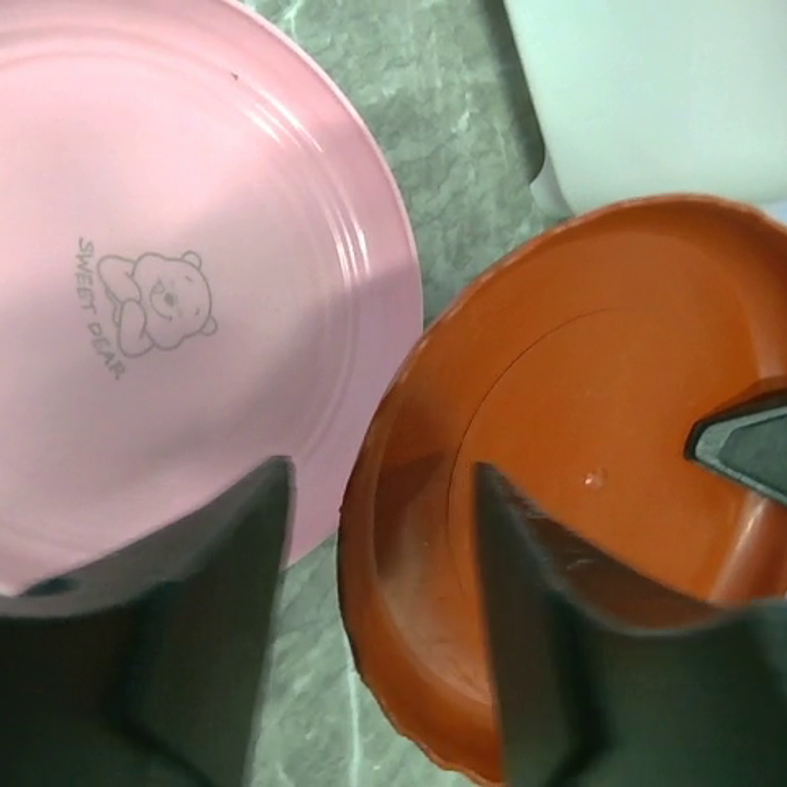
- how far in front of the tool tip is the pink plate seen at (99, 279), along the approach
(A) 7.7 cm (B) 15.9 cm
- A
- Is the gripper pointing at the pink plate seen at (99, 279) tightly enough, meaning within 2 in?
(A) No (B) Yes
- A
